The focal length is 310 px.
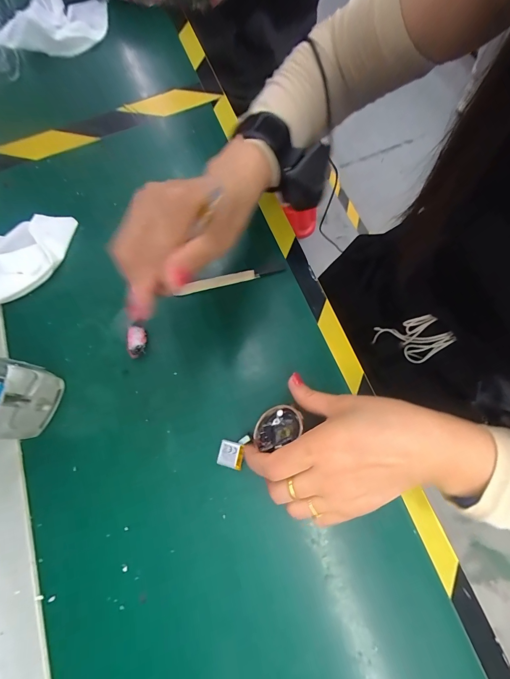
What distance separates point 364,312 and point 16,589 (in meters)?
0.459

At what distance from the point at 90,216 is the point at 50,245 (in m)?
0.051

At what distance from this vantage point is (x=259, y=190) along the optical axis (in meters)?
0.254

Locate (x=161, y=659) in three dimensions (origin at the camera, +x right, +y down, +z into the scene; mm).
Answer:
(-64, 226, 233)

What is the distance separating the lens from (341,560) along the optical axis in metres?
0.235

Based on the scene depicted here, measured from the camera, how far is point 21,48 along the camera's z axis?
1.373 ft

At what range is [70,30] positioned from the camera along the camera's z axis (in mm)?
428

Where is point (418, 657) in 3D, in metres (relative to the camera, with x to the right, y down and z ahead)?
(0.113, 0.218, 0.215)

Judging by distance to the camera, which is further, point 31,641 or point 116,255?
point 31,641

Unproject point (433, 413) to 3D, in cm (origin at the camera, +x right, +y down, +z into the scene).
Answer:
(12.3, 5.0, 20.9)

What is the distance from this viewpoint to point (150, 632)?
23.8cm

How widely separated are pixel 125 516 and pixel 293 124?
35.7 centimetres

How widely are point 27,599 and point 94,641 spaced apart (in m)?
0.061

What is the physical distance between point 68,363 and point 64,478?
99mm

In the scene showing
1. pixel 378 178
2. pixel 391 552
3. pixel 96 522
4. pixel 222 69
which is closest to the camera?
pixel 391 552

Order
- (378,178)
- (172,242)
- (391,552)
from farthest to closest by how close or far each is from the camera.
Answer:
(378,178)
(391,552)
(172,242)

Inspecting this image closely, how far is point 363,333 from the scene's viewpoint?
461 mm

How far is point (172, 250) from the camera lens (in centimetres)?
20.0

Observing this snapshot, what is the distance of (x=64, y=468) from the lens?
279mm

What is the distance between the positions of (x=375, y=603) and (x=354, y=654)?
36mm

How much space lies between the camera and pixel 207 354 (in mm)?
293

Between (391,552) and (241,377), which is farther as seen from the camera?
(241,377)

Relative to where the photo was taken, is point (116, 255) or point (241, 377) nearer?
point (116, 255)
